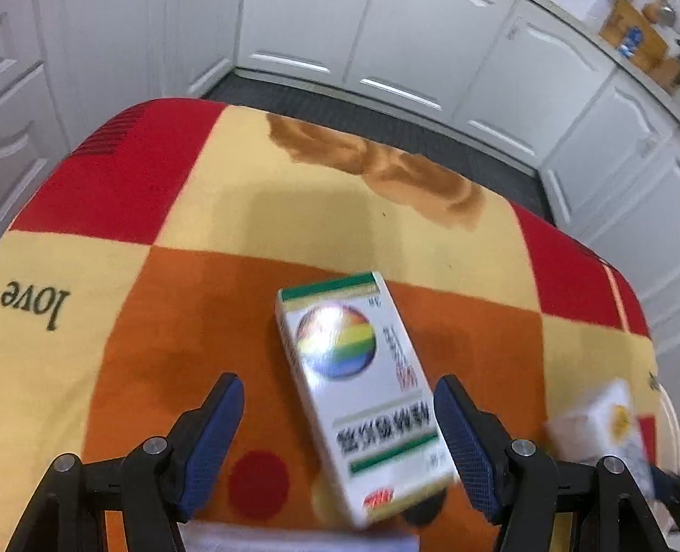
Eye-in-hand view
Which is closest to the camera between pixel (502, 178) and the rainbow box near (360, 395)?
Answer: rainbow box near (360, 395)
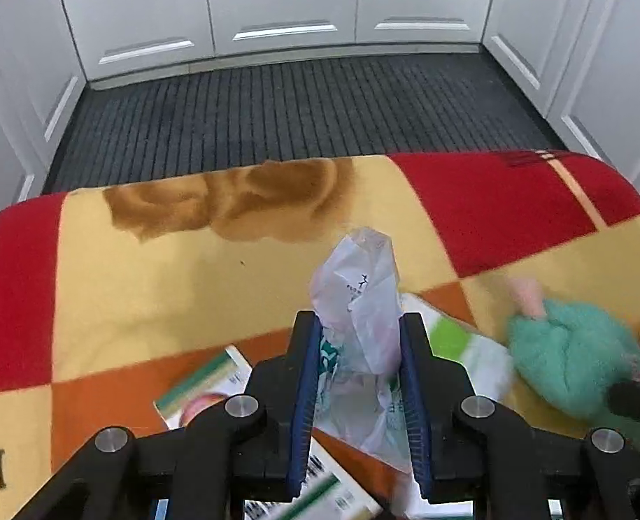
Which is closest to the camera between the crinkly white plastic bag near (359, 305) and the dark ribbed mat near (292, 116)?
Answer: crinkly white plastic bag
